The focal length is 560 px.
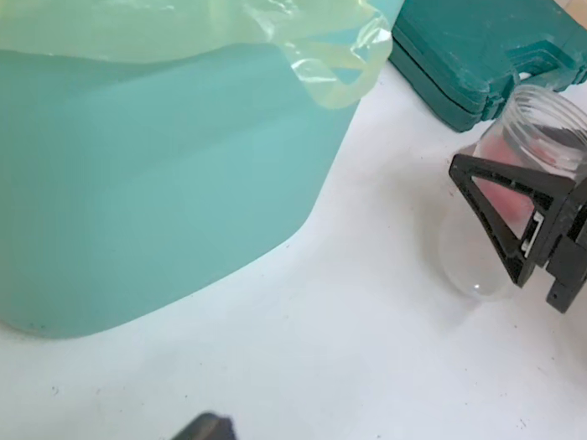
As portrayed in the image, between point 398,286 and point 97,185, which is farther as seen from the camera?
point 398,286

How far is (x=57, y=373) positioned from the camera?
33.9 cm

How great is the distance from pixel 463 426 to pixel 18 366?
22.9cm

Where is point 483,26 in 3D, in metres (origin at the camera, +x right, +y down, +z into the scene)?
(0.182, -0.178, 0.516)

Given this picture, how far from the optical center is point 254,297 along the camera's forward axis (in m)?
0.375

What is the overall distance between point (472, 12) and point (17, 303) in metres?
0.422

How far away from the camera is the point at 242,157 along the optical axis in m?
0.277

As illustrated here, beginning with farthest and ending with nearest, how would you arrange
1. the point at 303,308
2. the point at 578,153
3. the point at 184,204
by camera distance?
the point at 303,308 → the point at 578,153 → the point at 184,204

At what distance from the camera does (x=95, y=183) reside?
245 millimetres

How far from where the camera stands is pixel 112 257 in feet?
0.963

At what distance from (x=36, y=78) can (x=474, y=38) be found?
0.404 m

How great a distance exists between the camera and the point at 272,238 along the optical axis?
0.379 metres

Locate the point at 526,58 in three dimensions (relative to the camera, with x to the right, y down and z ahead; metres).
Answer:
(0.229, -0.151, 0.518)

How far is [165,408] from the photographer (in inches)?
13.19

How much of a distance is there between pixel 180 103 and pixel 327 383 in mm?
189

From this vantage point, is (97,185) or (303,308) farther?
(303,308)

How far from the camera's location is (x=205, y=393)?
341 millimetres

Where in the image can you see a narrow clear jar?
(551, 136)
